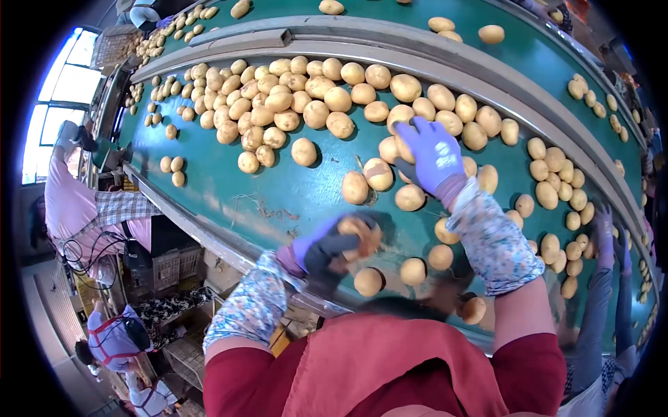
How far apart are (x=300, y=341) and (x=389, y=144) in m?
0.368

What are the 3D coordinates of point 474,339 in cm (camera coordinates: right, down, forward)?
(29.0, 27.3, 35.4)

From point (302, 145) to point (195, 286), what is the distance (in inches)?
76.22

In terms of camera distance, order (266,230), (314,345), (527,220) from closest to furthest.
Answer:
(314,345) → (527,220) → (266,230)

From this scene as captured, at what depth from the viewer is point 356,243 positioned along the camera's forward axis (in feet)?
0.974

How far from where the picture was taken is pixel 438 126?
0.984 ft

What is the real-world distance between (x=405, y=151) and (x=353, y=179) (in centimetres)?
11.1

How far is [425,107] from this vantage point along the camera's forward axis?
35.8cm

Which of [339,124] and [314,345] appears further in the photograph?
[339,124]

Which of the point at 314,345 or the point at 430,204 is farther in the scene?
the point at 430,204

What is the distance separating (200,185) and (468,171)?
0.703m

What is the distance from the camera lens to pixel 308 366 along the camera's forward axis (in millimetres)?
202

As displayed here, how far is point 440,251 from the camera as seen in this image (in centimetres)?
37.9

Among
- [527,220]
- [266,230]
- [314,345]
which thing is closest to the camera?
[314,345]

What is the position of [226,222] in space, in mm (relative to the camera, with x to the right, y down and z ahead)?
(-320, 13, 516)

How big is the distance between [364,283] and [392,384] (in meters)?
0.232

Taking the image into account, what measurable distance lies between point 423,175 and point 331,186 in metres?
0.207

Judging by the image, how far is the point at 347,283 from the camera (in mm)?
452

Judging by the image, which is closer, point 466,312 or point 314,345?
point 314,345

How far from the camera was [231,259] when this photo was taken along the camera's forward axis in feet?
1.522

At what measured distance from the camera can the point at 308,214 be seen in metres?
0.469

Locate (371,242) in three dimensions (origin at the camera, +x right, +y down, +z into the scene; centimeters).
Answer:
(4.2, 3.8, 32.8)

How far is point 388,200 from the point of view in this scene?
428 millimetres
